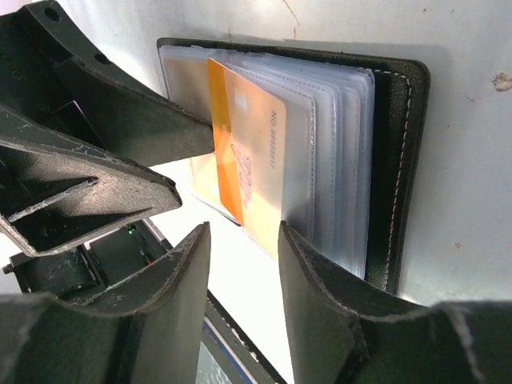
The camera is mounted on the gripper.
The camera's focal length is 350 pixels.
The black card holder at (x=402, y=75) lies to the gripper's right.
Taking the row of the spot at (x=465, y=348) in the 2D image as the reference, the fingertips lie above it.
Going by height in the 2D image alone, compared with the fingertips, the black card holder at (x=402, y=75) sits higher.
